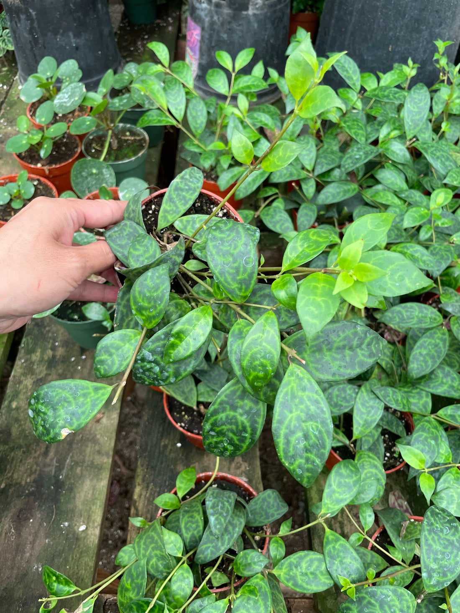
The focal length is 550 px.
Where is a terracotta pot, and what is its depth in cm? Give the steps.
Location: (242, 487)
Edge pixels: (221, 472), (235, 586)
Span in pixels = √((235 - 221)² + (586 - 472)²) = 115 px
Physical span ≈ 11.4 cm
Depth = focal length × physical span / span in pixels = 550 × 11.4 / 115 = 54.5 cm
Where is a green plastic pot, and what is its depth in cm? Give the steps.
Location: (123, 164)
Edge pixels: (92, 130), (144, 171)
Span in pixels = √((144 - 92)² + (171 - 130)²) = 66 px
Physical span ≈ 9.0 cm
Depth = focal length × physical span / span in pixels = 550 × 9.0 / 66 = 75.0 cm
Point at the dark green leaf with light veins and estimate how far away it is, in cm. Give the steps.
Location: (301, 426)
Edge pixels: (301, 333), (307, 486)
Span in pixels = √((307 - 301)² + (486 - 333)²) = 153 px
Physical span ≈ 10.2 cm
Depth = focal length × physical span / span in pixels = 550 × 10.2 / 153 = 36.7 cm
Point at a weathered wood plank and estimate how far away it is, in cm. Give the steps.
Location: (175, 459)
Edge pixels: (139, 458), (259, 465)
Span in pixels = √((259 - 139)² + (465 - 458)²) = 120 px
Physical span ≈ 13.2 cm
Depth = focal length × physical span / span in pixels = 550 × 13.2 / 120 = 60.5 cm
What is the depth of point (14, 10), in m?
0.781
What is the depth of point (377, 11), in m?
0.725
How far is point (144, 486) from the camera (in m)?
0.588
